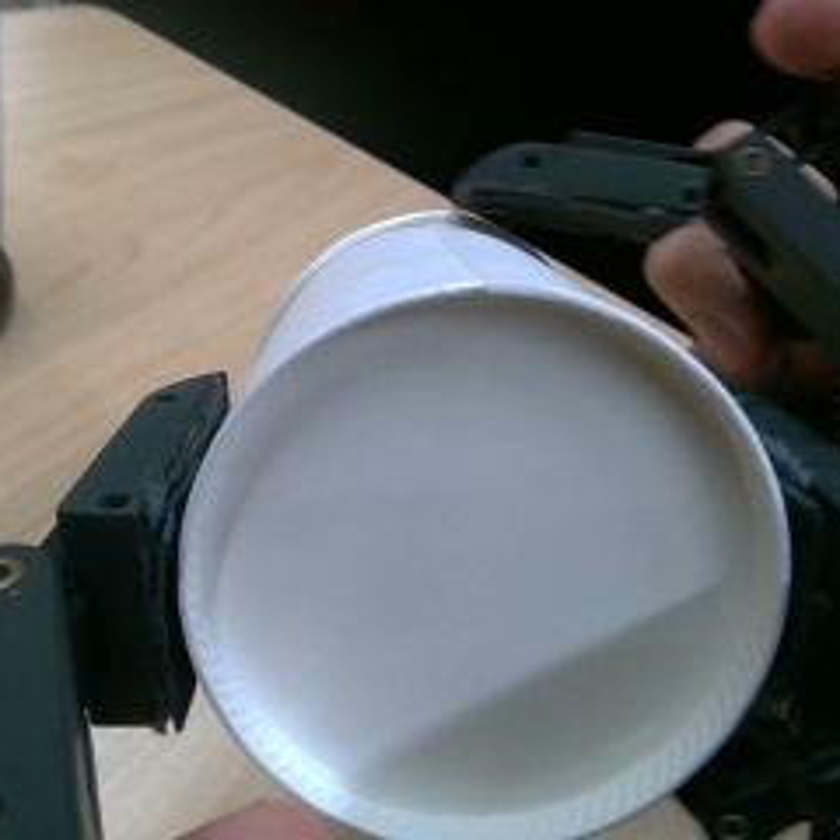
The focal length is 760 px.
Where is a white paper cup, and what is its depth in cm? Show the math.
Pixel: (488, 537)
Edges: (236, 411), (733, 725)
Size in the image = √((733 − 236)² + (725 − 411)²) = 588 px
Physical size ≈ 5.8 cm
Distance = focal length × physical size ÷ size in the image = 760 × 5.8 ÷ 588 = 7.5 cm
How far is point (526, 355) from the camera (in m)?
0.073
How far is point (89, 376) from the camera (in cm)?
29.2
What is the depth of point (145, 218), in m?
0.382
